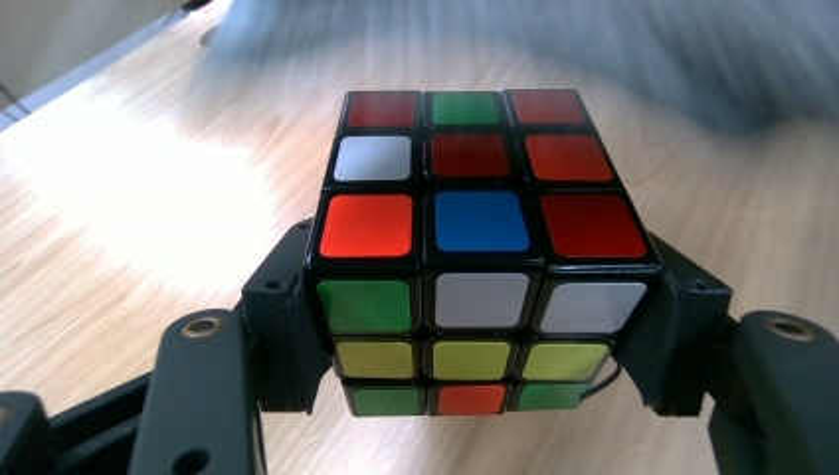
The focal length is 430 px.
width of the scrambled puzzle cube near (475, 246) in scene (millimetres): 63
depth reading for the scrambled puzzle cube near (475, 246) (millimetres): 78
